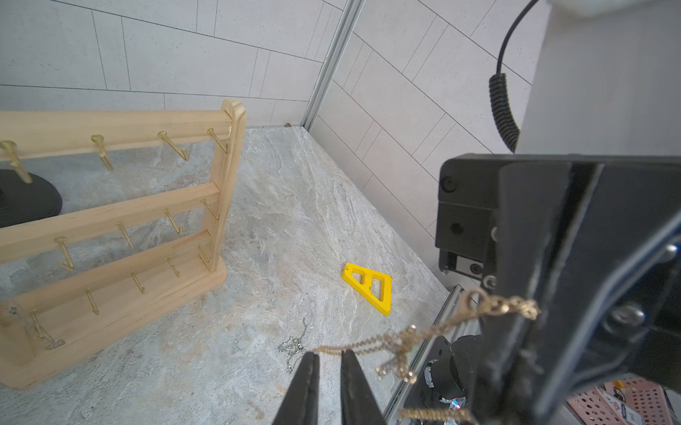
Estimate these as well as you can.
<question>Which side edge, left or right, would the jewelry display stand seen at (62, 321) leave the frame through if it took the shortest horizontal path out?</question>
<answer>Left.</answer>
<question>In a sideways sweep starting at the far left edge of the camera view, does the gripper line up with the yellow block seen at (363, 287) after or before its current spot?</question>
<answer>After.</answer>
